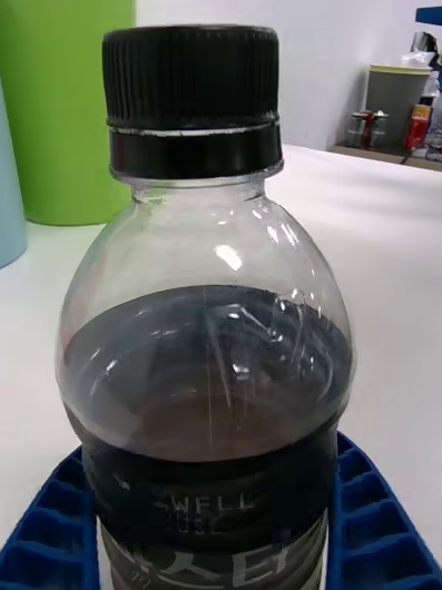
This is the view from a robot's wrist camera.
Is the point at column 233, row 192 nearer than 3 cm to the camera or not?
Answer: no
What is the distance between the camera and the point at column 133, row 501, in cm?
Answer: Roughly 9.1 cm.
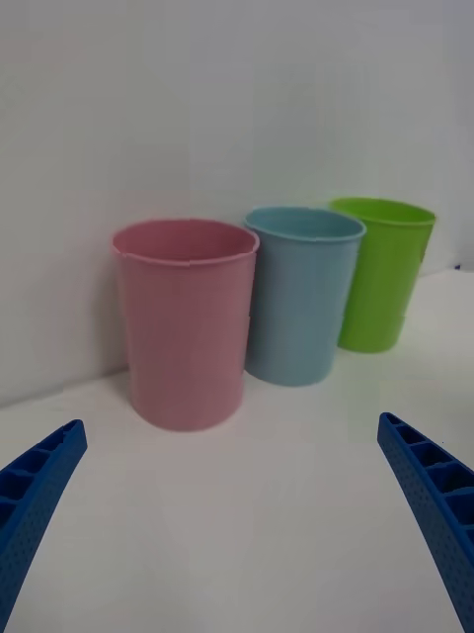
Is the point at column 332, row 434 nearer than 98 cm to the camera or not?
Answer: yes
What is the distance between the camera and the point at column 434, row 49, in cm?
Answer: Roughly 62.8 cm.
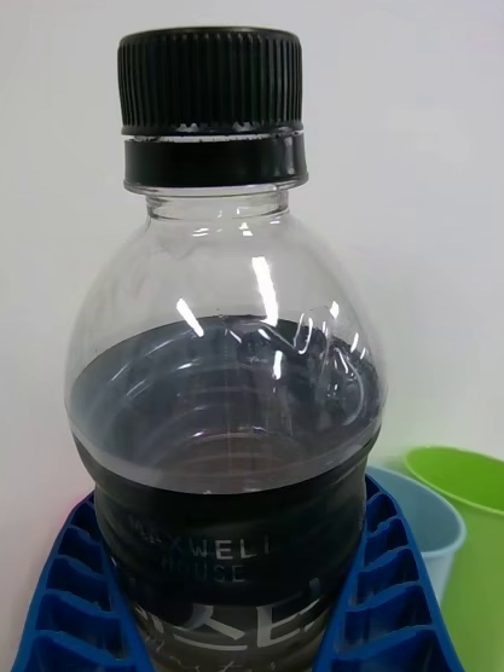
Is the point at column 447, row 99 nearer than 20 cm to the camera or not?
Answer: no
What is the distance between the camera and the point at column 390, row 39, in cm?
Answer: Roughly 44.3 cm.
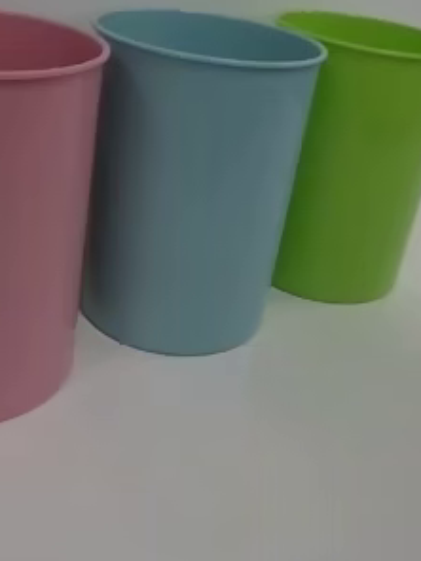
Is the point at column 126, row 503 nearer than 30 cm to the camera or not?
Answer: no
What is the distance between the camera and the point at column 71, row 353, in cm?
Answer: Roughly 51.6 cm.
